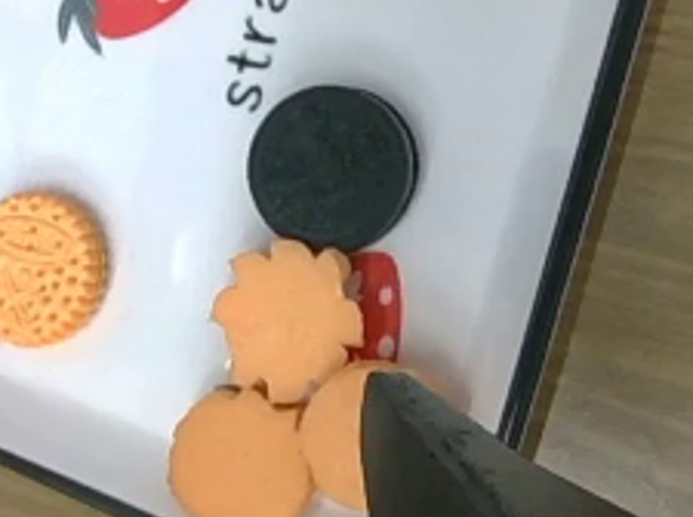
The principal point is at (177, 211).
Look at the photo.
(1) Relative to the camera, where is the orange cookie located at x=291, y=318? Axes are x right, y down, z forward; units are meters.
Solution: (0.031, 0.029, 0.325)
